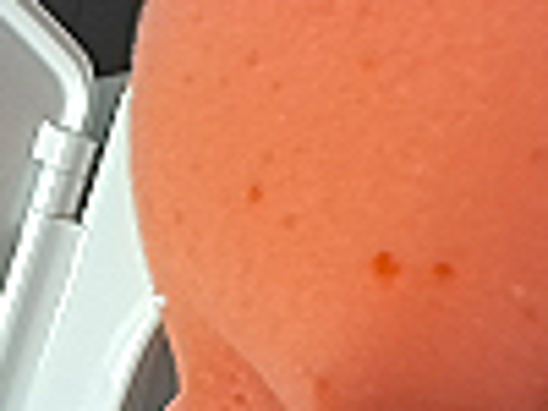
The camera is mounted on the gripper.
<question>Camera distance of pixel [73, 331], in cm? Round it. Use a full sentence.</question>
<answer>Pixel [73, 331] sits 25 cm from the camera.</answer>
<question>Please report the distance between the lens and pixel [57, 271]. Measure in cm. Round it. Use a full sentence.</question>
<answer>Pixel [57, 271] is at a depth of 25 cm.</answer>
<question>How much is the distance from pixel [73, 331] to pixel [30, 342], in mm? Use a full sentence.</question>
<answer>From pixel [73, 331] to pixel [30, 342] it is 24 mm.</answer>
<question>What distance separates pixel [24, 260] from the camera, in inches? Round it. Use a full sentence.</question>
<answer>Seen from the camera, pixel [24, 260] lies at a depth of 10 in.</answer>
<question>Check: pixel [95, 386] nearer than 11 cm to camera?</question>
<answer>No</answer>
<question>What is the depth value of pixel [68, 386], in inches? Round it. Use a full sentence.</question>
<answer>The depth of pixel [68, 386] is 10 in.</answer>
